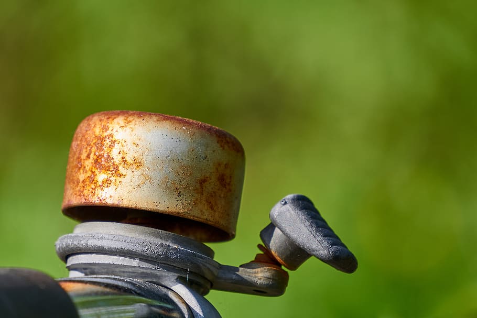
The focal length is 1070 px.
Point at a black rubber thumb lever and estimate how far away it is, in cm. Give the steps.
Location: (304, 236)
Edges: (270, 214), (355, 269)
Size in the image = √((355 - 270)² + (269 - 214)²) = 101 px
Physical size ≈ 2.0 cm
Distance = focal length × physical size / size in the image = 1070 × 2.0 / 101 = 21.2 cm
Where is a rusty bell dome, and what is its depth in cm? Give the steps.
Location: (156, 174)
Edges: (68, 160), (241, 188)
Size in the image = √((241 - 68)² + (188 - 160)²) = 175 px
Physical size ≈ 3.4 cm
Distance = focal length × physical size / size in the image = 1070 × 3.4 / 175 = 20.8 cm
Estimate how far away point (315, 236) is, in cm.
20.7
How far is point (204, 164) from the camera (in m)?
0.211
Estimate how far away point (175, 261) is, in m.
0.207
